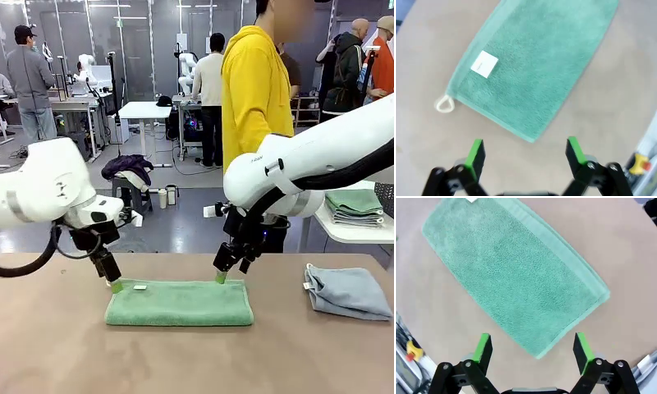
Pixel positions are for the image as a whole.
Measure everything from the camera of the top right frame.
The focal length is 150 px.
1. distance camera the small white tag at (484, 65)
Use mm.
210 mm, roughly.
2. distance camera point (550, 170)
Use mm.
264 mm, roughly.
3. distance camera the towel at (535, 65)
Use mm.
220 mm, roughly.
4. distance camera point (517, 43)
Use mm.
212 mm, roughly.
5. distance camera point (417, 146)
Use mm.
216 mm, roughly.
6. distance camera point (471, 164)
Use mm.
97 mm, roughly.
